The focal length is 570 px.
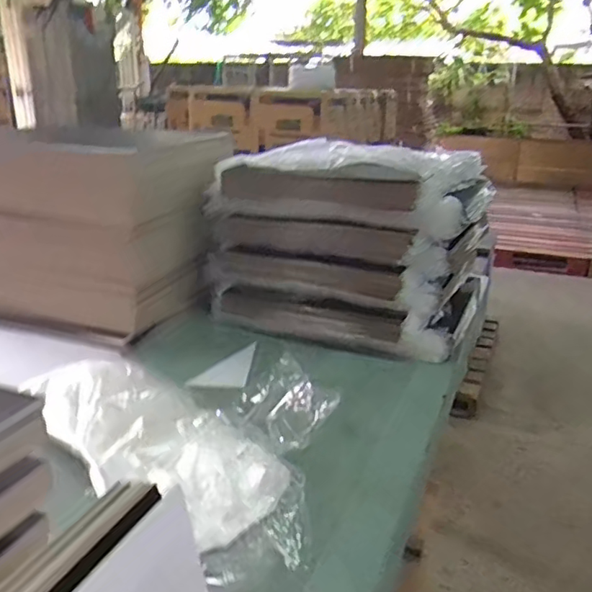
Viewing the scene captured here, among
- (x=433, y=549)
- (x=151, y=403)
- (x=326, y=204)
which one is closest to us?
(x=151, y=403)

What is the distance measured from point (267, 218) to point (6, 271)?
0.618 meters

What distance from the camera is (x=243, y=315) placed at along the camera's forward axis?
121.4 centimetres

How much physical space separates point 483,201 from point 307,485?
710mm

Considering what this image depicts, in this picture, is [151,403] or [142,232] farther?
[142,232]

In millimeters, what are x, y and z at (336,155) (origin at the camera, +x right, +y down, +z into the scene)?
(73, -254, 1030)

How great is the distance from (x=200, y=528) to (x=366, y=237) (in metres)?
0.577

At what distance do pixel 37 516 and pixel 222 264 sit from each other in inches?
27.74

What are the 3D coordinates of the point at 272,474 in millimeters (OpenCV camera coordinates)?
(-28, 216, 690)

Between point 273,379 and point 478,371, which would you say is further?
point 478,371

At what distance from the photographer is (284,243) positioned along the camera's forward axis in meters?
1.129

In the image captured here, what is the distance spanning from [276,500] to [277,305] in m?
0.548

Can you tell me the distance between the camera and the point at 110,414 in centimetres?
75.1

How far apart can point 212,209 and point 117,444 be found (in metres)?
0.605

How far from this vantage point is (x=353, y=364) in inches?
40.00

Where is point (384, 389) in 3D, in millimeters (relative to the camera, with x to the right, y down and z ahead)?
(151, 161, 977)

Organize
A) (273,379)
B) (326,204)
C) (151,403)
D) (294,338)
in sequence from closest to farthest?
(151,403), (273,379), (326,204), (294,338)

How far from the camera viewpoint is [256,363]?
103.9 cm

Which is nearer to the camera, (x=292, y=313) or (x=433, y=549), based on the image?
(x=292, y=313)

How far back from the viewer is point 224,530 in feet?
2.061

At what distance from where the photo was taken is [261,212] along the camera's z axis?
1125mm

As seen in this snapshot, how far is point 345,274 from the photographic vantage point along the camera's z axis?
3.461ft

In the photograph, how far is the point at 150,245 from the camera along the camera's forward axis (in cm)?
124.0
